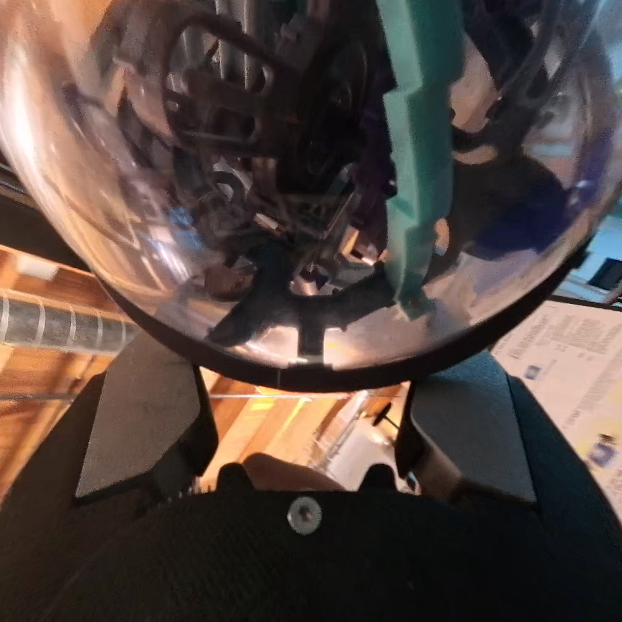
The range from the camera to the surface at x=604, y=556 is 4.8cm.
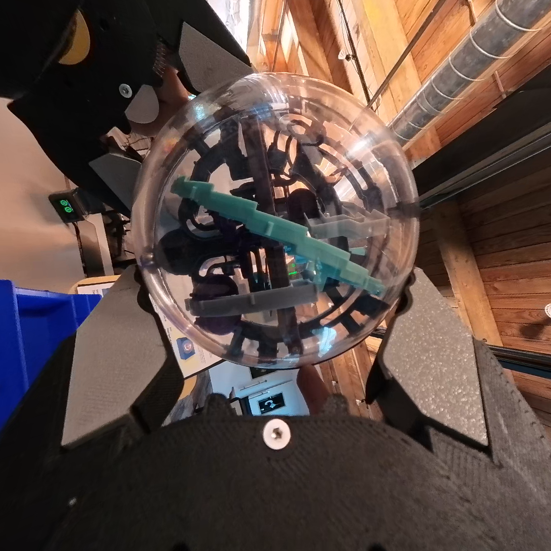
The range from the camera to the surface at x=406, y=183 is 10.4cm.
